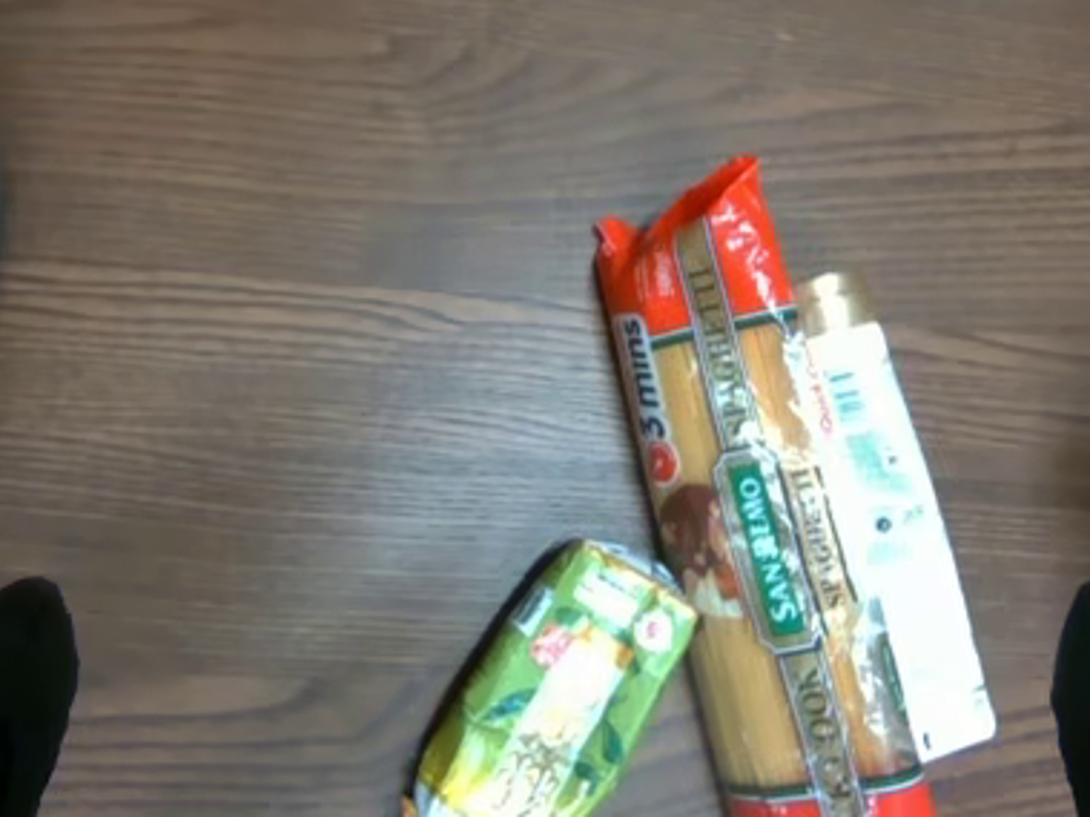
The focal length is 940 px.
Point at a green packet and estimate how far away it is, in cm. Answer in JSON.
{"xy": [540, 726], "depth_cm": 35.3}
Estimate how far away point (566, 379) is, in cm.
41.8
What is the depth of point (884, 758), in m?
0.344
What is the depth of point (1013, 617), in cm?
42.8
